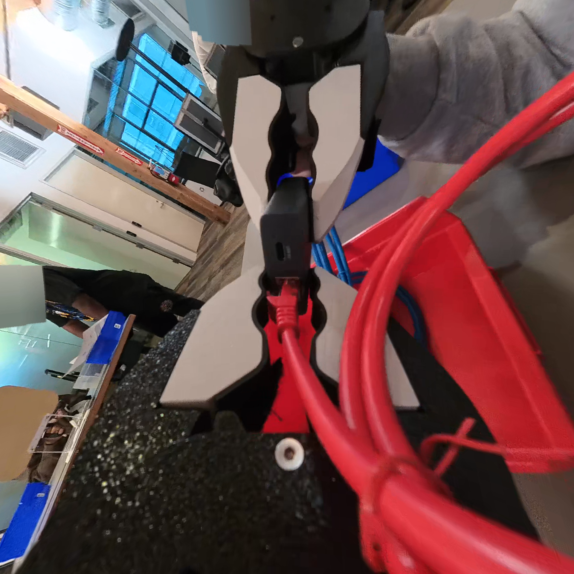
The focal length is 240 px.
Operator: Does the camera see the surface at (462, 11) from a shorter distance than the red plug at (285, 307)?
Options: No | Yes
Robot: No
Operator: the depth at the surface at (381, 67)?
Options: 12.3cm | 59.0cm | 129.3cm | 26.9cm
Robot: 12.3cm
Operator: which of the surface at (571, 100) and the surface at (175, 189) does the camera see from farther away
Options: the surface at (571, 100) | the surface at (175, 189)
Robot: the surface at (175, 189)
